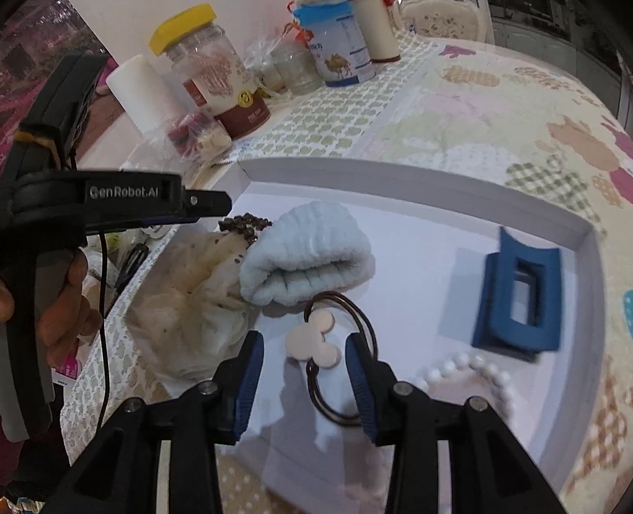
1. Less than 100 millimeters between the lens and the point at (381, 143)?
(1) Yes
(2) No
2
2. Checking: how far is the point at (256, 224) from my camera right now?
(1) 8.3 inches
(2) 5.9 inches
1
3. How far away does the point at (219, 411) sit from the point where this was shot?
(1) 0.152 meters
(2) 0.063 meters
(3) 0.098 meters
2
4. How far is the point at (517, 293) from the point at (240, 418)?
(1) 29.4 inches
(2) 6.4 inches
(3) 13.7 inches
2
